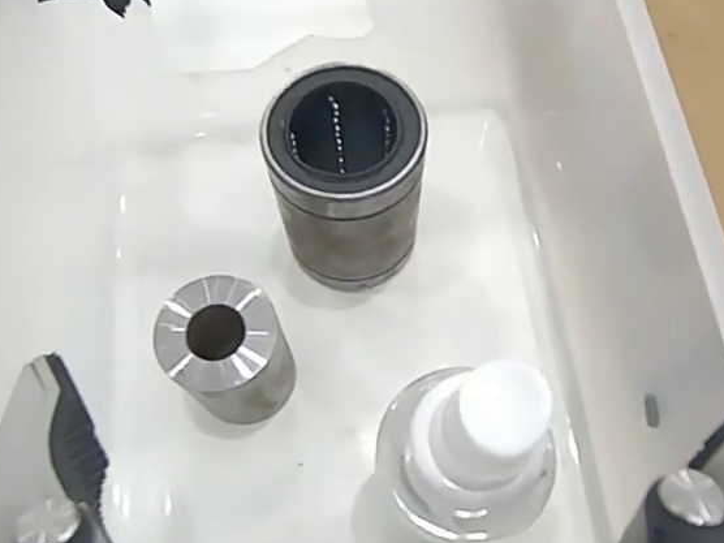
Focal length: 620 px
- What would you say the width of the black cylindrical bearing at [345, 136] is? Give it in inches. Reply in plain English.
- About 1.8 in, judging by the image.
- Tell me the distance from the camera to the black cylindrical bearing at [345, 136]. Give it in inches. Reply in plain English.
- Roughly 8.1 in from the viewpoint.
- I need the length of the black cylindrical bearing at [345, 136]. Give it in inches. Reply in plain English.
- Somewhere around 3.1 in.
